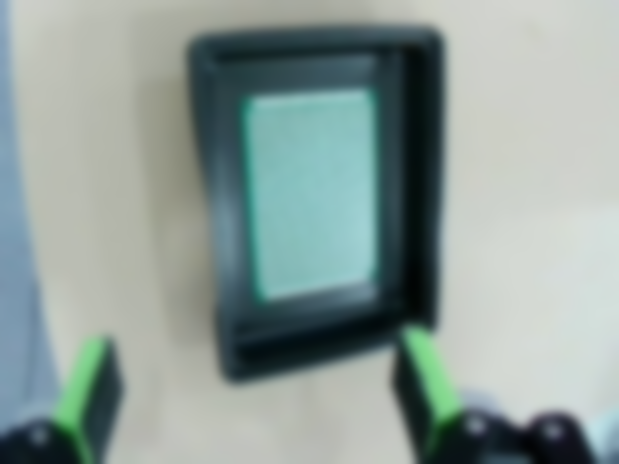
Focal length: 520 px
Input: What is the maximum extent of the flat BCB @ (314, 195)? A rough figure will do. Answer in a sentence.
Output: I make the flat BCB @ (314, 195) about 12 centimetres.
